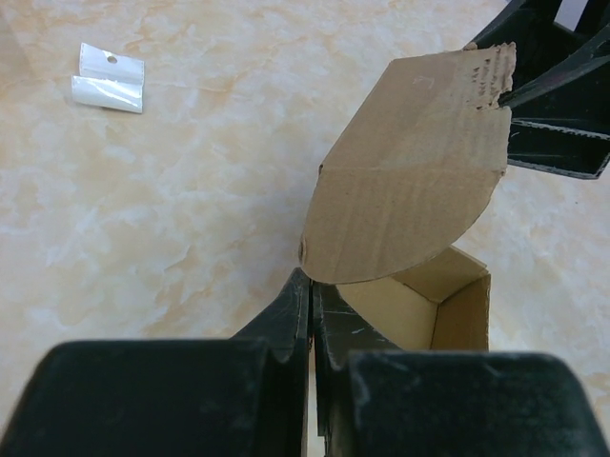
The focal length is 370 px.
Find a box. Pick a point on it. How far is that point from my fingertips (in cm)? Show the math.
Where the fingertips would meet: at (312, 277), depth ≈ 14.9 cm
Box: at (414, 168), depth ≈ 12.2 cm
Ahead = object depth - fingertip depth = 12.2 - 14.9 = -2.7 cm
Right of the fingertips ≈ 3.3 cm
Down from the fingertips ≈ -3.9 cm
Straight-line distance = sqrt(ahead^2 + right^2 + down^2) = sqrt((-2.7)^2 + 3.3^2 + (-3.9)^2) = 5.8 cm
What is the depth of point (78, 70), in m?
0.327
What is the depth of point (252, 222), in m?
0.306
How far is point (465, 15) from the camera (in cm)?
55.1
